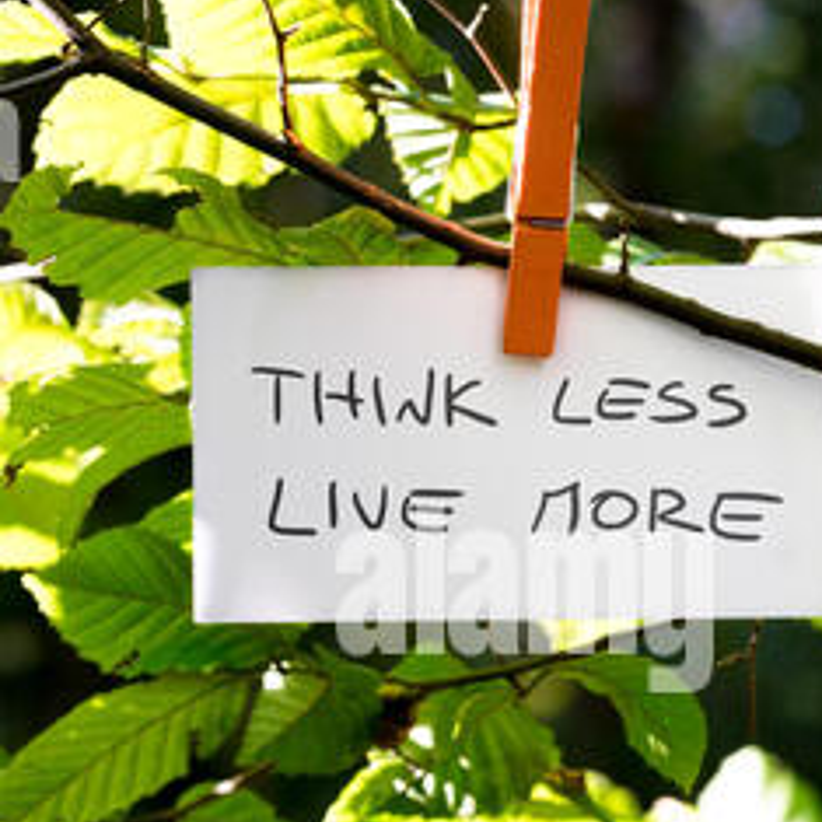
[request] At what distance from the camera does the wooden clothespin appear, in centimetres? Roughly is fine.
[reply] 41
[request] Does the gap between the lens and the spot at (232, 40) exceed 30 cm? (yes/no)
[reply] yes
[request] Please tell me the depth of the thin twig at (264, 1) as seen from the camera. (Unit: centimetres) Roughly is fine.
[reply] 41
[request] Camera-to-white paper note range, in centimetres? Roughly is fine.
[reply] 42
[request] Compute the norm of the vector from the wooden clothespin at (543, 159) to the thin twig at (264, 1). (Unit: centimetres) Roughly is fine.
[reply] 6
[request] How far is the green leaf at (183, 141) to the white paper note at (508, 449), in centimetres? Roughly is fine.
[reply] 10
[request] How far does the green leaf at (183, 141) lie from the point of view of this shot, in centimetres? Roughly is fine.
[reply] 46
